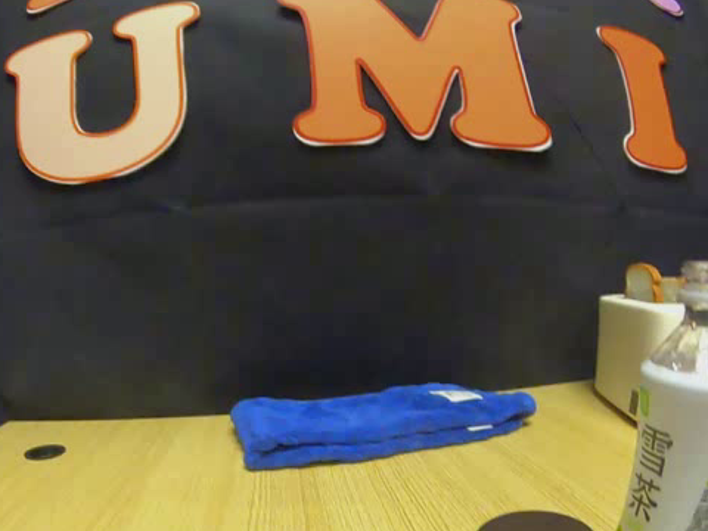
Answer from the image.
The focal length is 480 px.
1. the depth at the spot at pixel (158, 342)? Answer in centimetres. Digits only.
60.3
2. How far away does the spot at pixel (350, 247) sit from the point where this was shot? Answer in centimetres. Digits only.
63.2
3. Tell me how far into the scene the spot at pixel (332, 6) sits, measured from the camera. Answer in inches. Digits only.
23.9
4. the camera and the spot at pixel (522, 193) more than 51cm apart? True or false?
true
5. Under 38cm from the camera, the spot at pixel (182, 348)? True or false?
false
